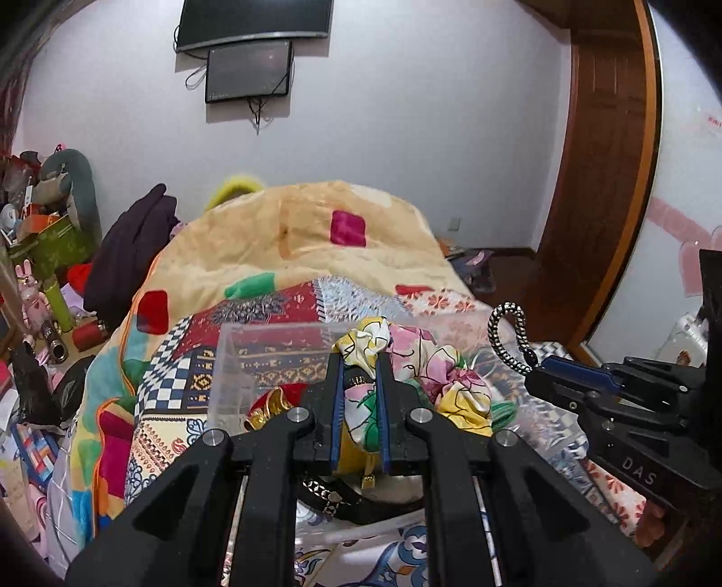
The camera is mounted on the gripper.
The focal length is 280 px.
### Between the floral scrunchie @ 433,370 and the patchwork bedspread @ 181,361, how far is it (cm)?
~26.4 cm

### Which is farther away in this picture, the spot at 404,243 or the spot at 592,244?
the spot at 592,244

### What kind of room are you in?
I appear to be in a cluttered bedroom.

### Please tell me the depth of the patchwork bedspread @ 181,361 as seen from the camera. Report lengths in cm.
~24.9 cm

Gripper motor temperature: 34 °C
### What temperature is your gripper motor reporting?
My gripper motor is reporting 34 °C.

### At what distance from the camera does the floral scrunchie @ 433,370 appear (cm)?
~12.8 cm

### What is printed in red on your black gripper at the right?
The letters "DAS" are grey, not red.

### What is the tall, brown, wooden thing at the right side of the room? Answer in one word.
Door

